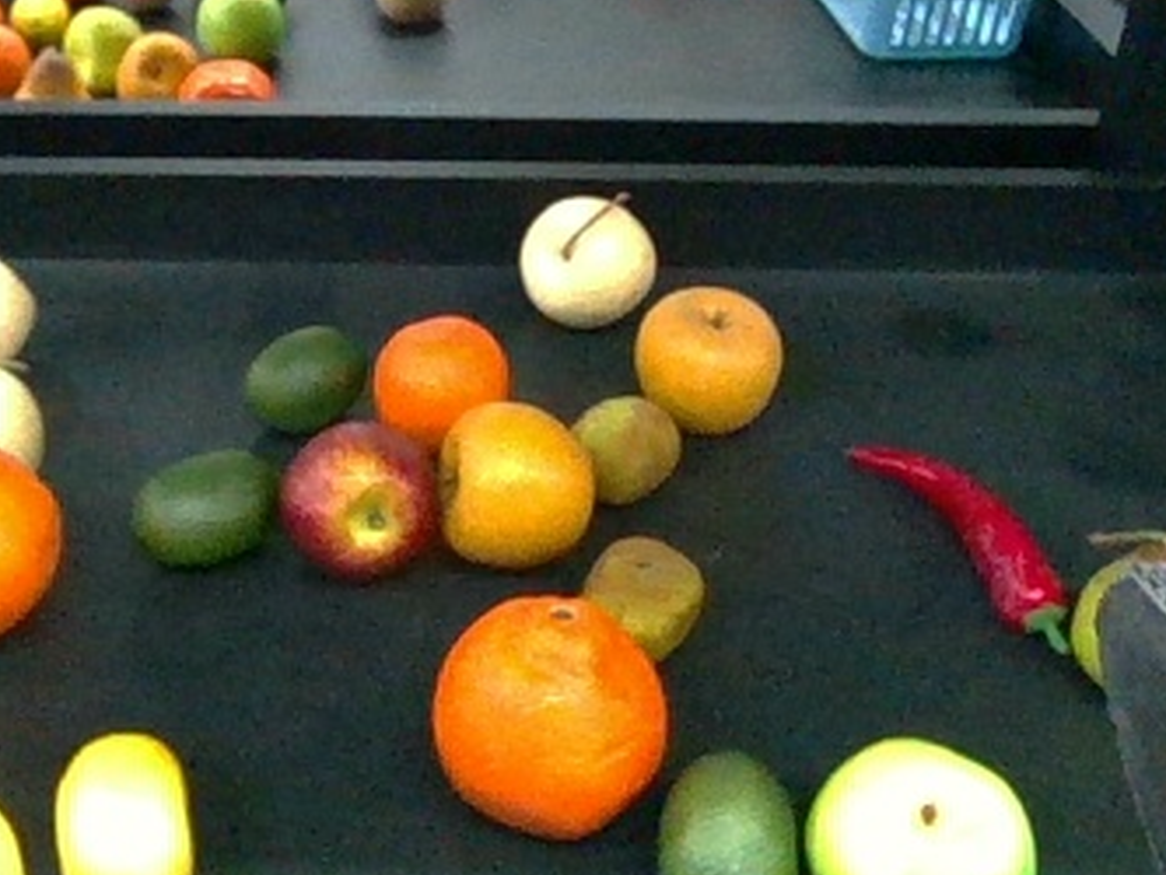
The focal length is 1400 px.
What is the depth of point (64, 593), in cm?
71.8
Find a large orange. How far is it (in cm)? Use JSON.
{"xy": [547, 715], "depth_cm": 56.5}
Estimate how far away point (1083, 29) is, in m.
1.258
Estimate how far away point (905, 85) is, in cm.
131.1
